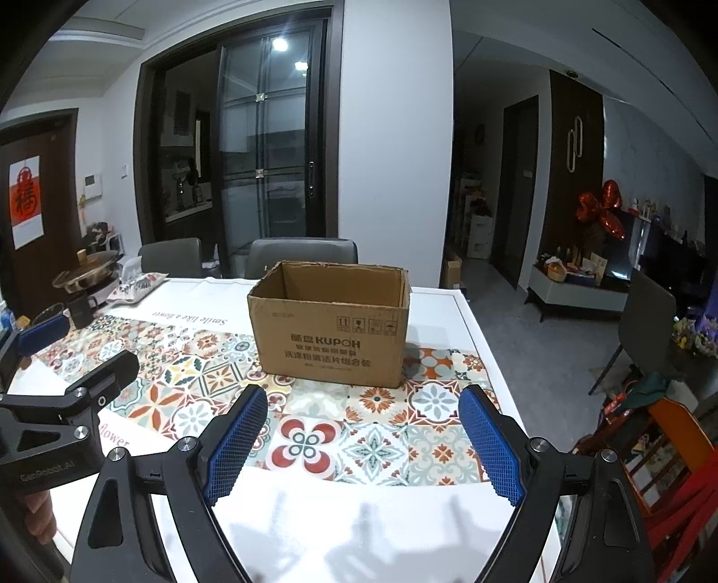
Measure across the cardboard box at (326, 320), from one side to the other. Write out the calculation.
Physical span ~ 20.5 cm
Opposite edges: (322, 380), (331, 263)
Apparent span = sqrt((331 - 322)**2 + (380 - 263)**2) = 117 px
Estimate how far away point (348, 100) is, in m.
1.134
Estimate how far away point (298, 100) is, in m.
1.228
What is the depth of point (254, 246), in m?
0.849
